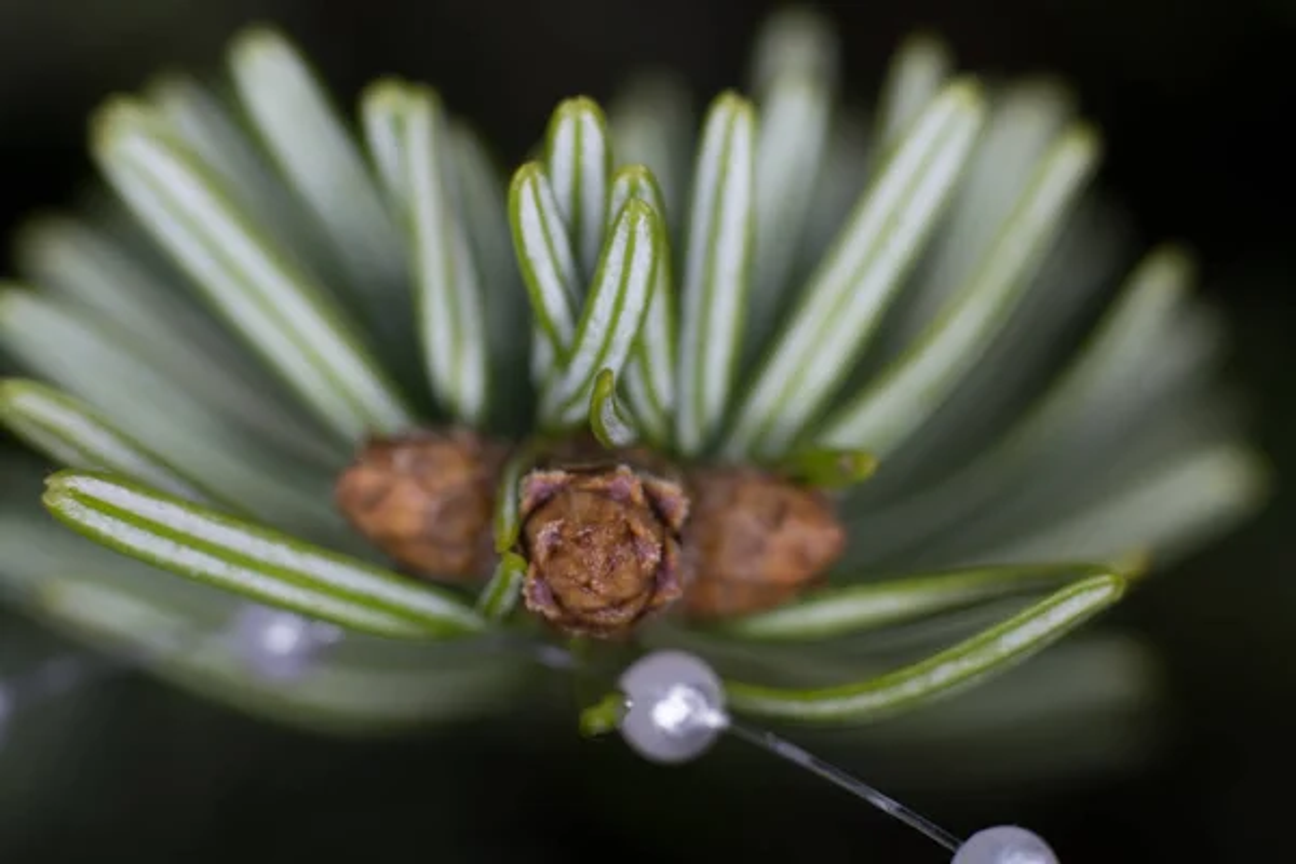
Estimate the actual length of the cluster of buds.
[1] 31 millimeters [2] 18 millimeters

[2] 18 millimeters

